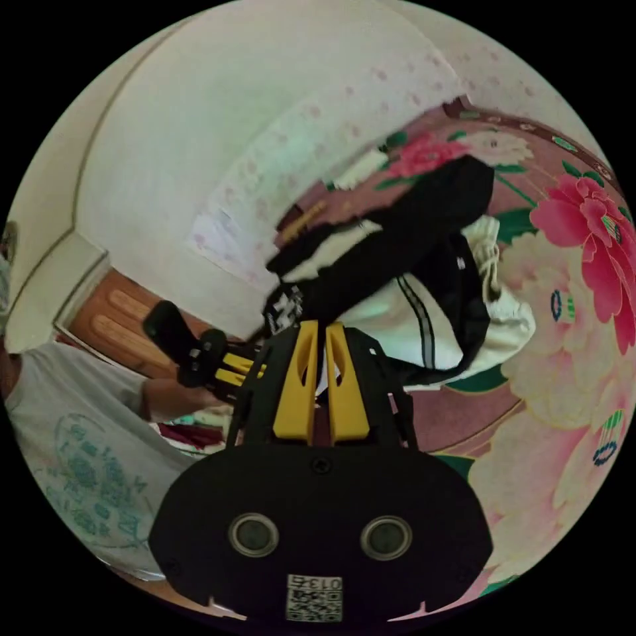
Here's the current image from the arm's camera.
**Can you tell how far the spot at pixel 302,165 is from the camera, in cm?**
I'd say 102.7 cm.

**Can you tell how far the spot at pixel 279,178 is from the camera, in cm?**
I'd say 108.8 cm.

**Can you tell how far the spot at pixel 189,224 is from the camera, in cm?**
I'd say 123.7 cm.

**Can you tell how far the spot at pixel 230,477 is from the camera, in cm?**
I'd say 3.9 cm.

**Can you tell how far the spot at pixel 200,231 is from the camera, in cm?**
I'd say 131.0 cm.

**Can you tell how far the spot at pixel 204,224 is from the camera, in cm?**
I'd say 126.9 cm.

